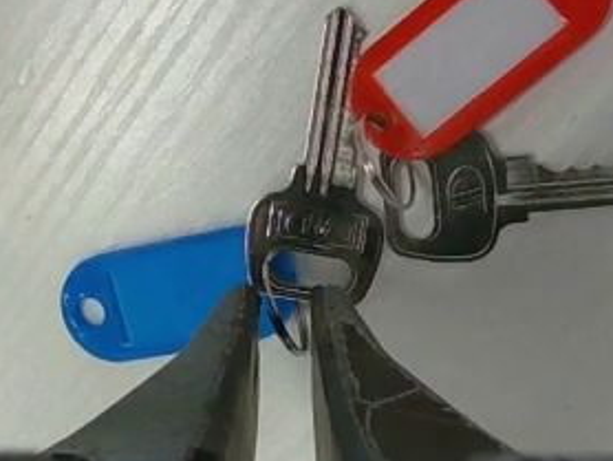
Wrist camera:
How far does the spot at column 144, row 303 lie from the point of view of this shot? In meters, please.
The depth is 0.167 meters.

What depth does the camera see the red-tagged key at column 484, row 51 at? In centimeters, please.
It's about 14.2 centimeters away.

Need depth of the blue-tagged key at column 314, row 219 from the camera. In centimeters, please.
That's 15.6 centimeters.

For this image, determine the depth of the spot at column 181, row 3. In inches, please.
I'd estimate 6.1 inches.

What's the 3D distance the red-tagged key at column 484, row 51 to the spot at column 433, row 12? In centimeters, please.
It's about 1.1 centimeters.

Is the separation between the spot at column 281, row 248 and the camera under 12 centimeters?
No

